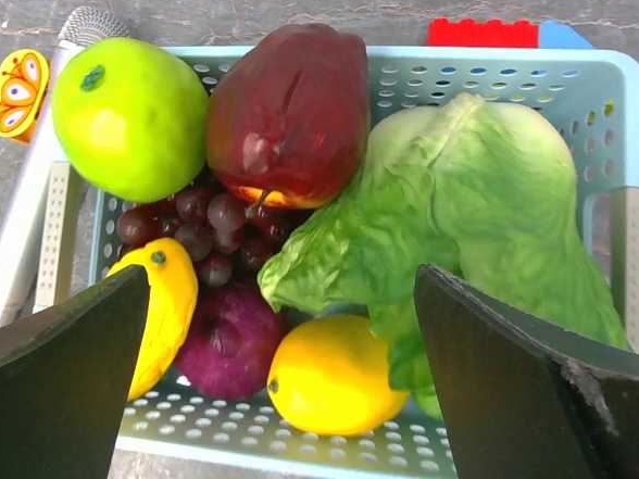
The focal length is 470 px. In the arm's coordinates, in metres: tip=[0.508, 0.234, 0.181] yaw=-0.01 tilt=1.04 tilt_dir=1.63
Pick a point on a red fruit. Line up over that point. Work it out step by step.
Red fruit: pixel (289, 110)
Going straight down, the gripper lands at: (294, 276)
Gap right in the picture ≈ -0.001 m
Gap up in the picture ≈ 0.067 m
Picture right, in the arm's axes = (cos(yaw), sin(yaw)) = (cos(-0.01), sin(-0.01)) = (1.000, -0.010)
Picture up, in the arm's axes = (-sin(yaw), cos(yaw)) = (0.010, 1.000)
Move = gap right * picture right + gap up * picture up = -0.001 * (1.000, -0.010) + 0.067 * (0.010, 1.000) = (0.000, 0.067) m
New position = tip + move = (0.508, 0.234) + (0.000, 0.067) = (0.508, 0.301) m
Length of the move = sqrt(0.000^2 + 0.067^2) = 0.067 m
Already lined up (within 0.02 m)? 0.067 >= 0.02, so no
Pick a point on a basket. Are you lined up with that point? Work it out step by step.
Basket: pixel (584, 85)
Going straight down, the gripper lands at: (294, 276)
Gap right in the picture ≈ 0.142 m
Gap up in the picture ≈ 0.096 m
Picture right, in the arm's axes = (cos(yaw), sin(yaw)) = (cos(-0.01), sin(-0.01)) = (1.000, -0.010)
Picture up, in the arm's axes = (-sin(yaw), cos(yaw)) = (0.010, 1.000)
Move = gap right * picture right + gap up * picture up = 0.142 * (1.000, -0.010) + 0.096 * (0.010, 1.000) = (0.143, 0.095) m
New position = tip + move = (0.508, 0.234) + (0.143, 0.095) = (0.651, 0.329) m
Length of the move = sqrt(0.143^2 + 0.095^2) = 0.172 m
Lined up (within 0.02 m)? 0.172 >= 0.02, so no
